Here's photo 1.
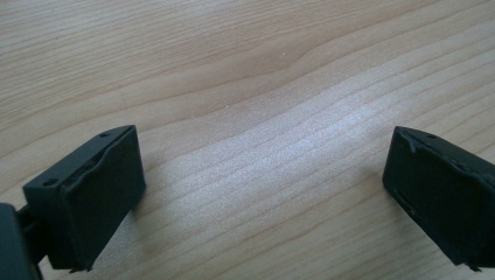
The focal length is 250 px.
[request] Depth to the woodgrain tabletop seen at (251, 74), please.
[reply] approx. 4.6 in
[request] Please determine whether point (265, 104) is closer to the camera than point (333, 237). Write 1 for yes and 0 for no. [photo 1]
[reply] 0
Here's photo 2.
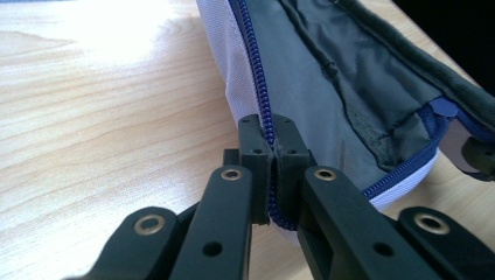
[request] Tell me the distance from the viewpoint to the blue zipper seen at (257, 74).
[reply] approx. 4.0 in
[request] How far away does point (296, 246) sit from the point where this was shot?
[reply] approx. 6.2 in
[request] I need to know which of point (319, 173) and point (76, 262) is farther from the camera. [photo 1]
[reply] point (319, 173)
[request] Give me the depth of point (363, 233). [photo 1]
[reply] approx. 3.6 in
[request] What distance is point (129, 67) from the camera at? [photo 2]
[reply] approx. 7.3 in
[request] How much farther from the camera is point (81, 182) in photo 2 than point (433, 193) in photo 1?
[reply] 2.8 in
